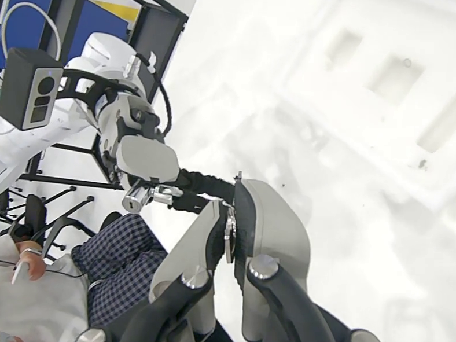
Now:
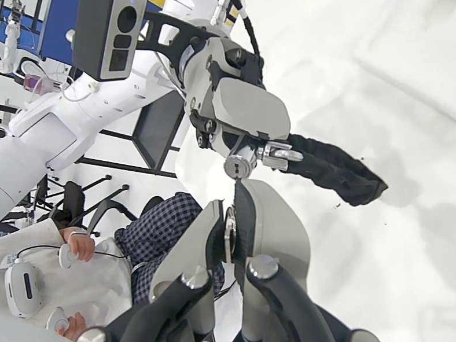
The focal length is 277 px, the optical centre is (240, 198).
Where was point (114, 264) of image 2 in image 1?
[68, 282]
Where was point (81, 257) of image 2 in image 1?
[30, 277]
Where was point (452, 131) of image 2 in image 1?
[355, 163]
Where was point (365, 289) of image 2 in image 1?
hidden
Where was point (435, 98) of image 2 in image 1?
[337, 134]
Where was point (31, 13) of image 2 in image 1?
out of view
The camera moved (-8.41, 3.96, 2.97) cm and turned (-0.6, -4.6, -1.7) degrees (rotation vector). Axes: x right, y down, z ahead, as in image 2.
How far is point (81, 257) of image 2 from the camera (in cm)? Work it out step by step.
Same point in image 1: (30, 277)
Lens distortion: too large to triangulate
Depth by eye ≈ 86.3 cm
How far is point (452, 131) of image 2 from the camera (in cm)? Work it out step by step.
Same point in image 1: (355, 163)
Lens distortion: too large to triangulate
Depth by eye ≈ 35.1 cm
